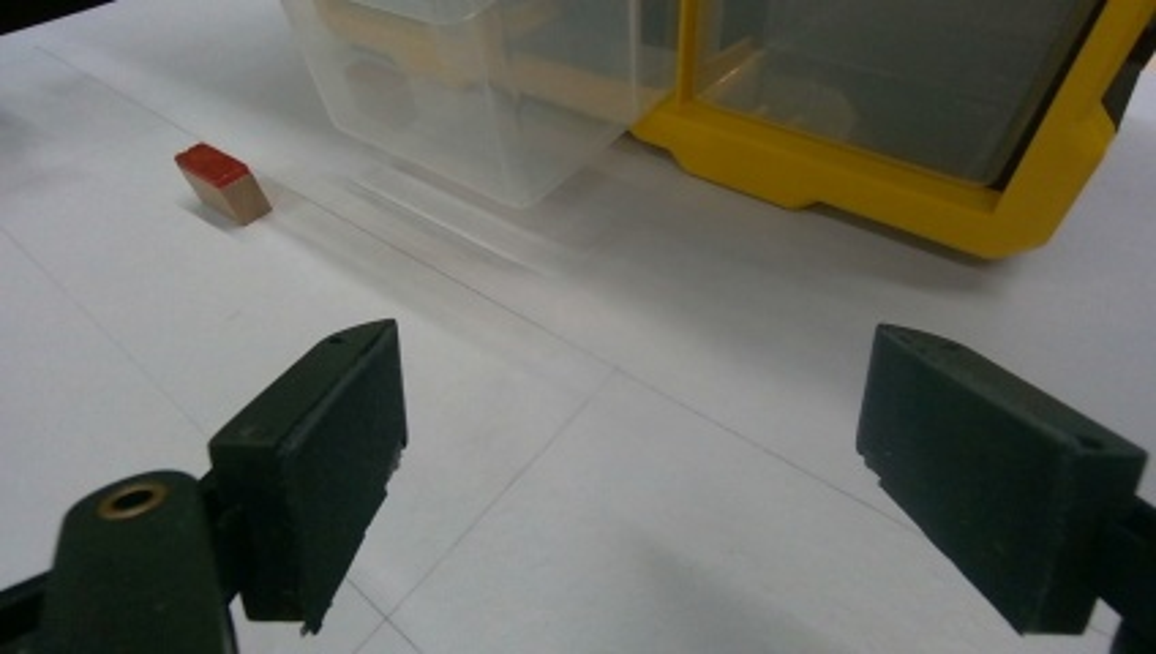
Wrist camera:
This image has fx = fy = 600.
- Sanity check: how long is the block at pixel (227, 186) really? Reply in plain English.
- Maybe 4.0 centimetres.
